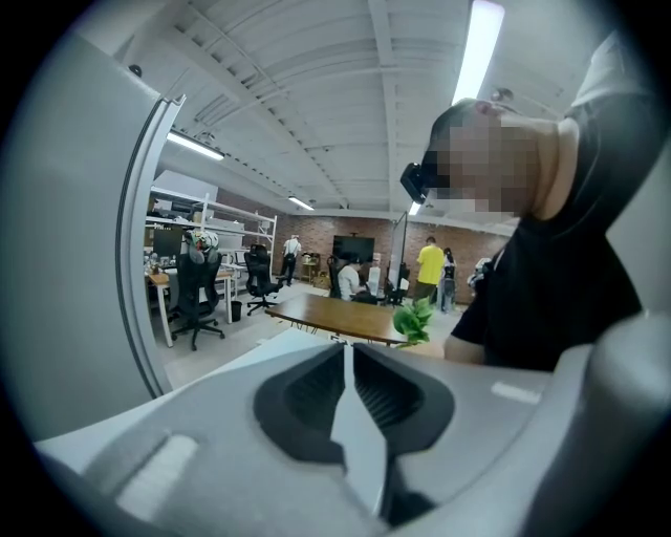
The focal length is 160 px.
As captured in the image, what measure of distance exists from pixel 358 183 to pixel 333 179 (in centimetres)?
52.3

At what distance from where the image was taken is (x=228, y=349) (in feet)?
4.22

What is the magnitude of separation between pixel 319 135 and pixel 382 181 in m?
1.59

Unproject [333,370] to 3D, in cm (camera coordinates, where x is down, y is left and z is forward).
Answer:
(6.7, 0.4, 8.9)

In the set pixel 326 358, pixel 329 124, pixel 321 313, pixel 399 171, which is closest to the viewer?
pixel 326 358

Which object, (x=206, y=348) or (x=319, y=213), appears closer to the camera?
(x=206, y=348)

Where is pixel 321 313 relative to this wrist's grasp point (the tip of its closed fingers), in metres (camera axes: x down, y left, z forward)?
(0.280, 0.136, 0.960)

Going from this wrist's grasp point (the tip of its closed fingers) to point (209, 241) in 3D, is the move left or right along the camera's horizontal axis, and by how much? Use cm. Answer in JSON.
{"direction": "left", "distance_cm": 120.1}

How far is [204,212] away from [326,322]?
2.60 meters

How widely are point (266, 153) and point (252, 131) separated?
0.60 meters

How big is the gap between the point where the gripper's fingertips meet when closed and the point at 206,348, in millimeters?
1876

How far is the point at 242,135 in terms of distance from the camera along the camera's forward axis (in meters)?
1.78

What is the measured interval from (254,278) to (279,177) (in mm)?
2448

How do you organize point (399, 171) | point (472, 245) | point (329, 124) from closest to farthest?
point (329, 124) → point (399, 171) → point (472, 245)

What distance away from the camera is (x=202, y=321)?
1.48m

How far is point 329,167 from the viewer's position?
2.71m

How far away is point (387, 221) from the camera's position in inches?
159.58

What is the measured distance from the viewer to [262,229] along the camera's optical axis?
357.0 cm

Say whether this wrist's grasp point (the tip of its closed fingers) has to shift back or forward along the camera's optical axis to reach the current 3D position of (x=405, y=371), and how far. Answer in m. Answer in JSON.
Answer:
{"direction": "back", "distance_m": 0.045}

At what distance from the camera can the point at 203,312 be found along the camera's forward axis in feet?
4.15

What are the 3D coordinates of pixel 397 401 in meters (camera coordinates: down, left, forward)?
(0.069, -0.030, 0.063)

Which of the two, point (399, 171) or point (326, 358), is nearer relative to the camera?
point (326, 358)

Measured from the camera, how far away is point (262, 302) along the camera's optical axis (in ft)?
7.66

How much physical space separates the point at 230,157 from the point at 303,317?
130.79 inches

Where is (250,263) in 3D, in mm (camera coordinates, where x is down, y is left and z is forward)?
(-22, 1340, 2181)

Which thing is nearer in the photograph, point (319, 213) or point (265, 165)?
point (265, 165)

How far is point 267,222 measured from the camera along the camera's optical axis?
3.58 meters
